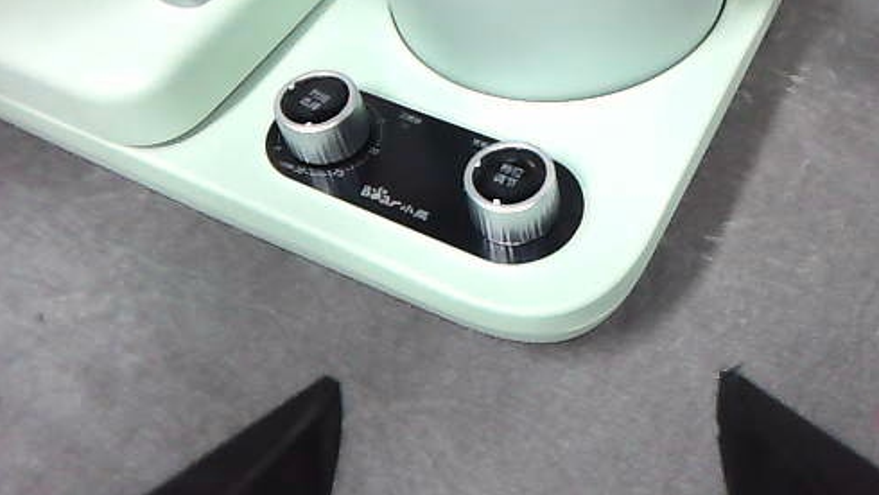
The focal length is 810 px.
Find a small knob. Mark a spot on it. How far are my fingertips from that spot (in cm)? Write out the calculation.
Where the fingertips would meet: pixel (532, 401), depth ≈ 12.3 cm
Small knob: pixel (322, 115), depth ≈ 30.5 cm
Ahead = object depth - fingertip depth = 30.5 - 12.3 = 18.2 cm
Right of the fingertips ≈ -7.8 cm
Down from the fingertips ≈ -6.4 cm
Straight-line distance = sqrt(ahead^2 + right^2 + down^2) = sqrt(18.2^2 + (-7.8)^2 + (-6.4)^2) = 20.8 cm
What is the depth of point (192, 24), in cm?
32.2
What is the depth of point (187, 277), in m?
0.359
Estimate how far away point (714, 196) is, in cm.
36.3
